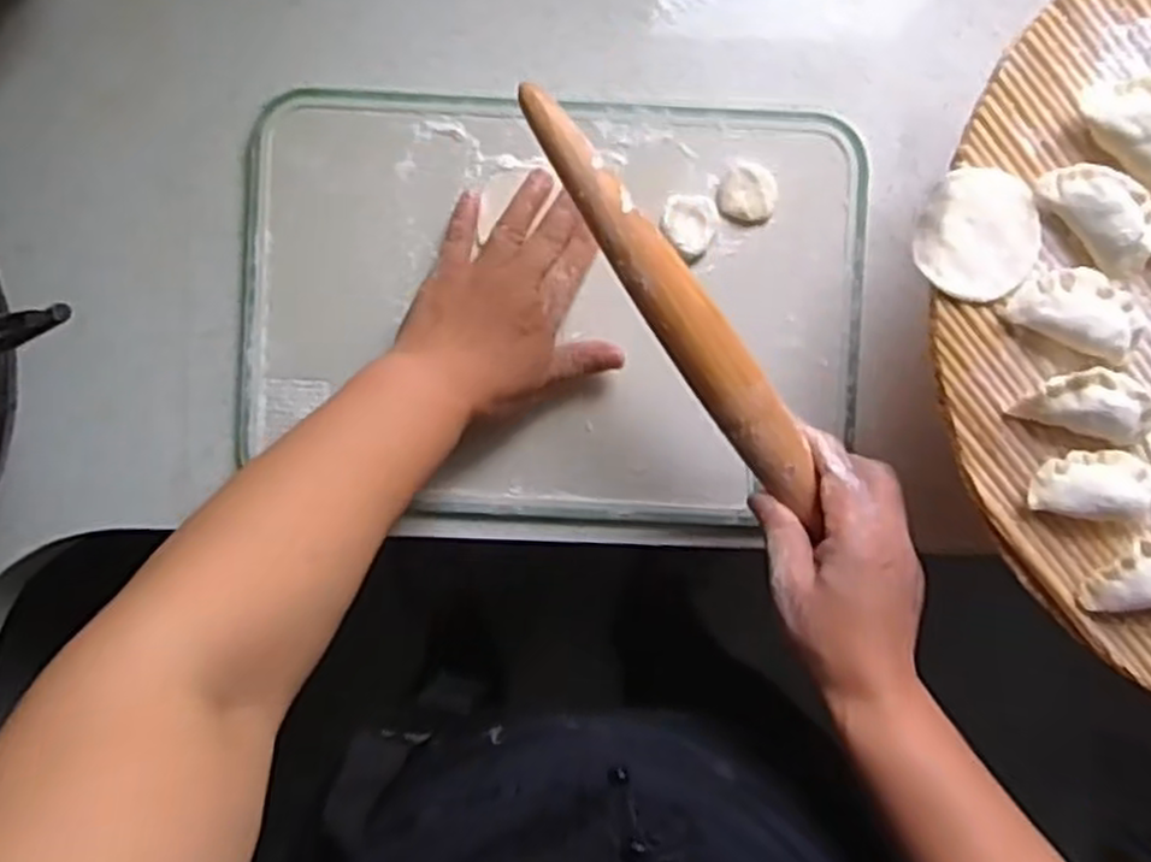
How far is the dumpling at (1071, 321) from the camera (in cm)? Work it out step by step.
Edges: (1018, 287), (1138, 337)
Physical size ~ 6.0 cm
Size in pixels = sqrt((1138 - 1018)**2 + (337 - 287)**2) = 130 px
Focal length ~ 910 px
Distance from the camera = focal length * physical size / size in pixels = 910 * 6.0 / 130 = 42.0 cm
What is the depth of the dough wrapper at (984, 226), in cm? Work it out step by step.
Edges: (977, 167), (977, 302)
Physical size ~ 6.3 cm
Size in pixels = 302 - 167 = 135 px
Distance from the camera = focal length * physical size / size in pixels = 910 * 6.3 / 135 = 42.5 cm
